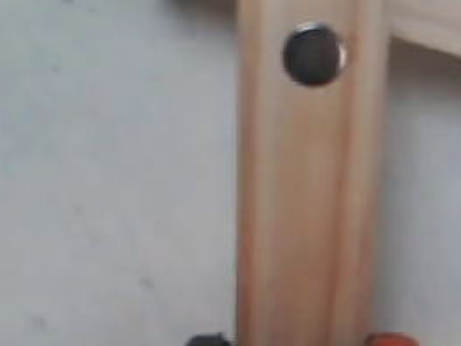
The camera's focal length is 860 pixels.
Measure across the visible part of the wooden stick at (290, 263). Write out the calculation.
Actual size: about 1.6 cm
Edges: (238, 262), (372, 267)
Size in the image = sqrt((372 - 238)^2 + (267 - 262)^2) = 134 px
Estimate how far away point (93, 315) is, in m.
0.141
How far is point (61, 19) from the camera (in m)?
0.129
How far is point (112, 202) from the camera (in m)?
0.136
